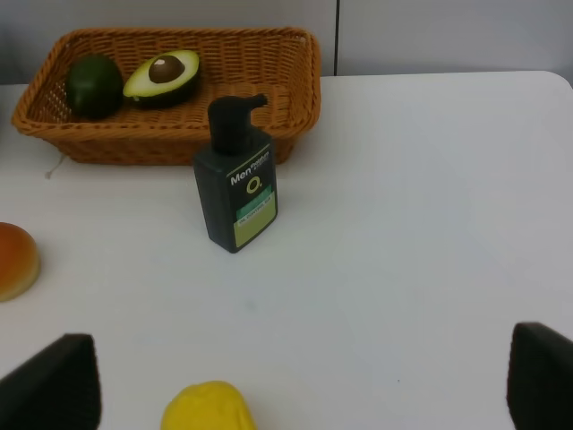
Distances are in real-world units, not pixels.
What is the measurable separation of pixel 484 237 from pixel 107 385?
1.128ft

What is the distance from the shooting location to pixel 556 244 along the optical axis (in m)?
0.48

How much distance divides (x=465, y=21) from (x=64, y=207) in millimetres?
490

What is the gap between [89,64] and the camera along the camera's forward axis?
0.59 meters

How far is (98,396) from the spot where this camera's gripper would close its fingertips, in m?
0.05

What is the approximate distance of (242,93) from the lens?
2.136ft

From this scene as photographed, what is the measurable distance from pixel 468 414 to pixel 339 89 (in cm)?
39.8

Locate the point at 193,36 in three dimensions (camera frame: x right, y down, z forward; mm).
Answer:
(-104, -209, 622)

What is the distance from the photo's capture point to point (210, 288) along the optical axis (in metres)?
0.47

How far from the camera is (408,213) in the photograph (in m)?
0.52

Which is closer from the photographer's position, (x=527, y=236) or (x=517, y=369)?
(x=517, y=369)

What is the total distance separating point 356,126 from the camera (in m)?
0.60

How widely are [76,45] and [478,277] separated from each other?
502 mm

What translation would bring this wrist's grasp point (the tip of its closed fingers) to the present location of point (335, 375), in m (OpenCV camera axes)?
(0.034, 0.089, 0.294)

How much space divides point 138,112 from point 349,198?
0.920 ft

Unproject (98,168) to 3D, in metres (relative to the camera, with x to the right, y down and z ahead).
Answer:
(-0.200, -0.053, 0.582)

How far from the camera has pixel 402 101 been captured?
2.054 feet

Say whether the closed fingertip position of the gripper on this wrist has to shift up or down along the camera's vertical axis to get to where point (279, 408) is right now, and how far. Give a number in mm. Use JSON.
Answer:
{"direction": "down", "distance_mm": 109}

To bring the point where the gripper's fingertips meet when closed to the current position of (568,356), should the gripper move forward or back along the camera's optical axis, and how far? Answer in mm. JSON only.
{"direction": "back", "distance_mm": 22}

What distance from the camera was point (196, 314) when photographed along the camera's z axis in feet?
1.50

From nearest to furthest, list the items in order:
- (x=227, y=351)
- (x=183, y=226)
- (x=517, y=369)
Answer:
(x=517, y=369)
(x=227, y=351)
(x=183, y=226)

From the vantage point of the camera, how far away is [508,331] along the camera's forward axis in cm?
42.9

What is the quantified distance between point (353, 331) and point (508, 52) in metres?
0.42

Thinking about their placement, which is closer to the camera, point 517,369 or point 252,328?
point 517,369

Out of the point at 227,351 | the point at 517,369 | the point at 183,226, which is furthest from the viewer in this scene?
the point at 183,226

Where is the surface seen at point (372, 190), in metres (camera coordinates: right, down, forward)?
(0.087, -0.028, 0.538)
